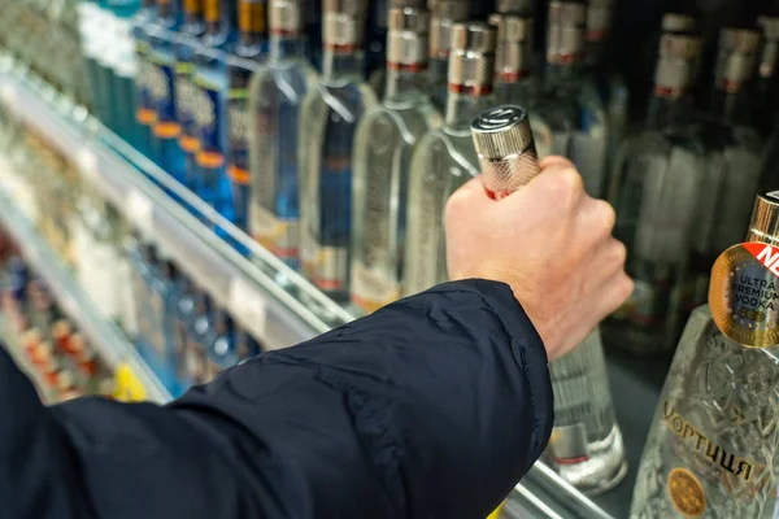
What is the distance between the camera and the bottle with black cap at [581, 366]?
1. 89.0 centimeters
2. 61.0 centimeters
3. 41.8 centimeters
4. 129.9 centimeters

1. 89.0 centimeters

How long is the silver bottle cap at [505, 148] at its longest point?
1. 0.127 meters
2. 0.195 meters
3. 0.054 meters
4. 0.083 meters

3. 0.054 meters

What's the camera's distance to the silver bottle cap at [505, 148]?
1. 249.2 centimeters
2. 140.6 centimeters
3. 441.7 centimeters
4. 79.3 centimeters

4. 79.3 centimeters

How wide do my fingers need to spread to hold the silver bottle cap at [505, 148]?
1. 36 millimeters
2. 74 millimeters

1. 36 millimeters

